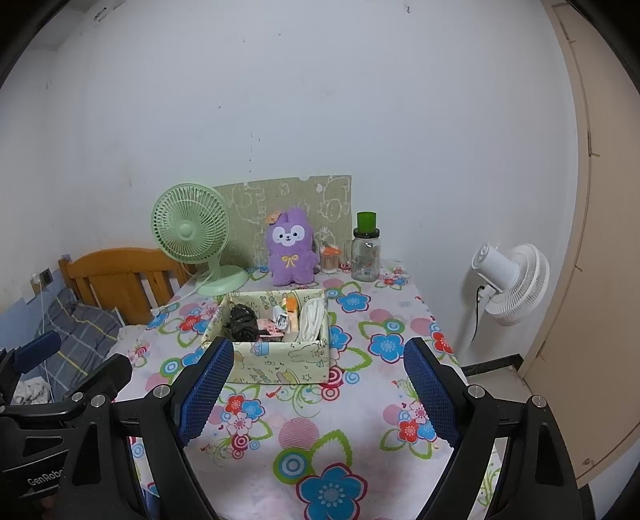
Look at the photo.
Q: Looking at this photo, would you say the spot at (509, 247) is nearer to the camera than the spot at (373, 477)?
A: No
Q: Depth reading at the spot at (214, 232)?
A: ~22.1in
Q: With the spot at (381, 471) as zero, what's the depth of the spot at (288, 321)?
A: ~5.9in
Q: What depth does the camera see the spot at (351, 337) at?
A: ~19.0in
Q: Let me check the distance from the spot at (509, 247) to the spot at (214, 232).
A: ~40.7in
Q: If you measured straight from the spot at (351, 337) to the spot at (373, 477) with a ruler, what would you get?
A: ~11.3in
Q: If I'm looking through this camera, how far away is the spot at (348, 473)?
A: ~9.3in
